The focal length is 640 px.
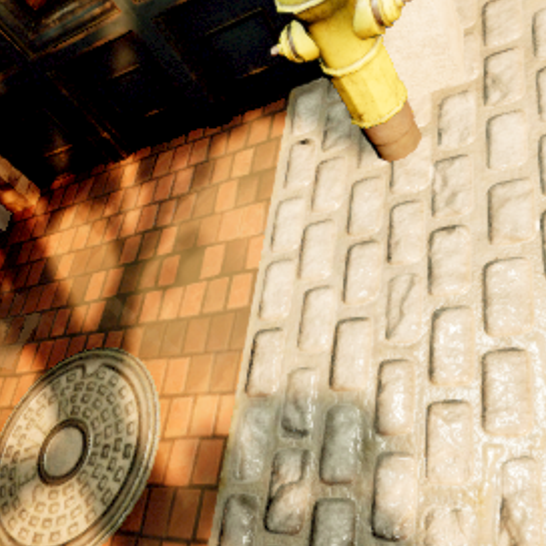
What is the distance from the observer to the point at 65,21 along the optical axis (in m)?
3.21

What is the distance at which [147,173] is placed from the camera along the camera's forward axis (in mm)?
3745

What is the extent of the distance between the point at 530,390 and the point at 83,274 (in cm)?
242

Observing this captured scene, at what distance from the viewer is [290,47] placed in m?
2.43

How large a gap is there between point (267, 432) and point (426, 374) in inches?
23.8

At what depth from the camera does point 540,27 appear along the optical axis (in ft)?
9.23

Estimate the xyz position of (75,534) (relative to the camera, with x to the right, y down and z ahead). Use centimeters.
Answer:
(-82, 108, 247)

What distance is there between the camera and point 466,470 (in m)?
1.95

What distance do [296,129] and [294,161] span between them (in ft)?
0.70

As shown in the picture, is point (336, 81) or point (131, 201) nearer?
point (336, 81)

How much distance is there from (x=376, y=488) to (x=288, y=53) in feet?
5.14

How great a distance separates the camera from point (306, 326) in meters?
2.54

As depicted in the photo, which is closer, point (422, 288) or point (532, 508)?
point (532, 508)

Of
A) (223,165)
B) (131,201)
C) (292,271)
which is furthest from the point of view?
(131,201)

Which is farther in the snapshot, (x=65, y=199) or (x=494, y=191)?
(x=65, y=199)

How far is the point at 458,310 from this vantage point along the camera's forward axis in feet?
7.44

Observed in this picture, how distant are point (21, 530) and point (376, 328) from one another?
1.76 m

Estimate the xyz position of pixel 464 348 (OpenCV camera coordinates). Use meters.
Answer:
(0.61, 0.26, 2.18)

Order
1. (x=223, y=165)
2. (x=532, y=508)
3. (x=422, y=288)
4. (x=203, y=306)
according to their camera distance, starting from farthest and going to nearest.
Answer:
(x=223, y=165), (x=203, y=306), (x=422, y=288), (x=532, y=508)

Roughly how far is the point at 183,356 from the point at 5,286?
1.70 m

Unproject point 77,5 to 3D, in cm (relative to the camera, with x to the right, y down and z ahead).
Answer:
(-97, -129, 316)

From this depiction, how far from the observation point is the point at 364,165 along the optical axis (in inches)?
113

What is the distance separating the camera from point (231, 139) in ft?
11.5
